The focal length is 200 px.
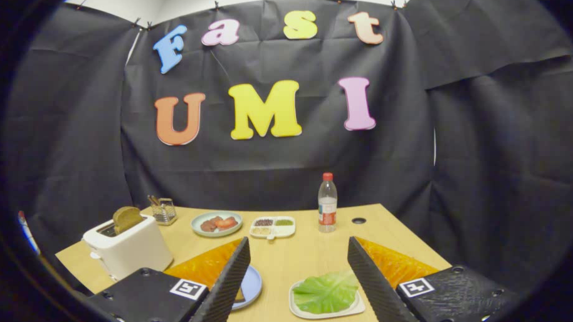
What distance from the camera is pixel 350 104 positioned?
2.989 ft

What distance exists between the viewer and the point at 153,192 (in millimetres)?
982

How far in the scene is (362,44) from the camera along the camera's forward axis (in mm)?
855

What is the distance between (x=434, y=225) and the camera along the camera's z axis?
2.707 ft

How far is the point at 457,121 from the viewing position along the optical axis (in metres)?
0.643

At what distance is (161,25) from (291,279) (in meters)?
1.711

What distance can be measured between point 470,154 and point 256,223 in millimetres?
943

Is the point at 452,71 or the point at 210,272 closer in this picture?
the point at 210,272

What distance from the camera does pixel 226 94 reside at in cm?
95.0

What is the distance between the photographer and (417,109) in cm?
83.0

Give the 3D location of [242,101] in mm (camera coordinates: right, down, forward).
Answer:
(-225, -334, 954)

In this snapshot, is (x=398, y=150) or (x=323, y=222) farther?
(x=398, y=150)

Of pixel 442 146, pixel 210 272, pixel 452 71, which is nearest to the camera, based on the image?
pixel 210 272

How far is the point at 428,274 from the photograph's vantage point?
70mm

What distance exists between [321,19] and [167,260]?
1409 millimetres

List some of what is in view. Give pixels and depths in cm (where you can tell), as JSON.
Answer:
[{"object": "white toaster", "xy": [126, 247]}, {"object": "small white tray", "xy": [299, 311]}, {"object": "blue plate", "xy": [251, 287], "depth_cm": 36.3}, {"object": "small wire holder", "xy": [164, 210]}, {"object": "white divided dish", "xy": [273, 226], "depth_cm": 68.6}, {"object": "red cap", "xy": [328, 177], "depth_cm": 62.2}]

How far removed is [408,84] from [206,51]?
1.120 meters

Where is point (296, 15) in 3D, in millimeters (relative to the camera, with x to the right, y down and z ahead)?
(30, -950, 858)
